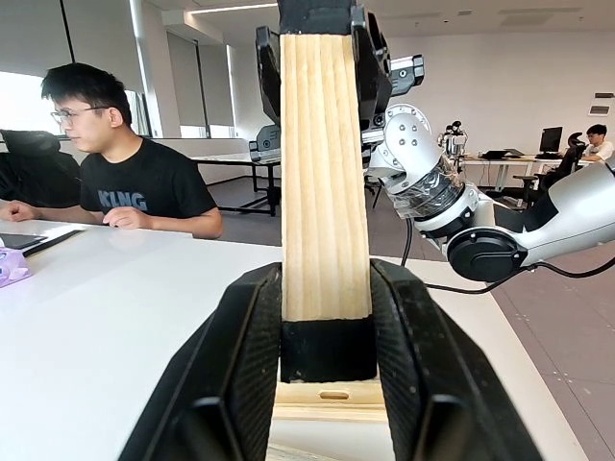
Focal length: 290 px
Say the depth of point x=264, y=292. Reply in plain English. Depth: 7.4 centimeters.
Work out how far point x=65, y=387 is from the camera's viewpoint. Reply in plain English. Roughly 33.7 centimeters.
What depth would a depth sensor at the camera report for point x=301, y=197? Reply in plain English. 10.2 centimeters or so.
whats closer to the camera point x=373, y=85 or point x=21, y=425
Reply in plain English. Point x=373, y=85 is closer.
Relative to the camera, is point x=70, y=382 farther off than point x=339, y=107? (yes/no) yes
